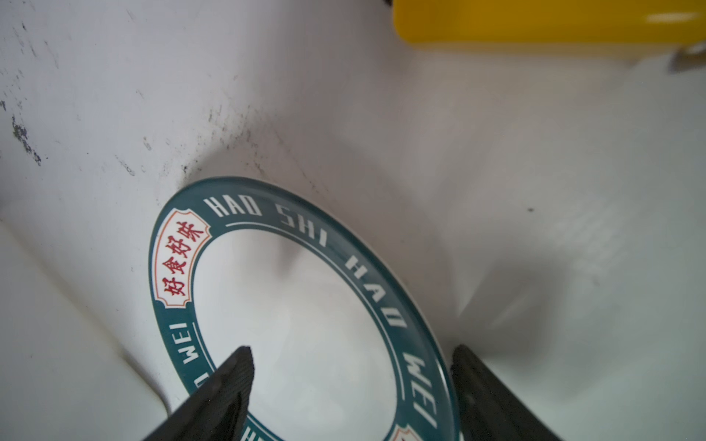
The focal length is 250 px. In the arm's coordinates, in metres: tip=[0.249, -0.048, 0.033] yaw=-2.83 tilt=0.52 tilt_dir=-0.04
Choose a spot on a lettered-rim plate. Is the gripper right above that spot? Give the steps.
Lettered-rim plate: at (219, 205)
Where the gripper would land: (365, 332)
Gap right in the picture ≈ -0.070 m
Gap up in the picture ≈ 0.047 m
Picture right, in the arm's axes = (cos(yaw), sin(yaw)) = (cos(-2.83), sin(-2.83)) = (-0.952, -0.307)
Picture up, in the arm's axes = (-sin(yaw), cos(yaw)) = (0.307, -0.952)
Move = gap right × picture right + gap up × picture up = -0.070 × (-0.952, -0.307) + 0.047 × (0.307, -0.952) = (0.081, -0.023) m
New position = tip + move = (0.249, -0.048) + (0.081, -0.023) = (0.330, -0.071) m
Distance to move = √(0.081² + (-0.023)²) = 0.084 m
Lined up (within 0.02 m)? 0.084 ≥ 0.02, so no
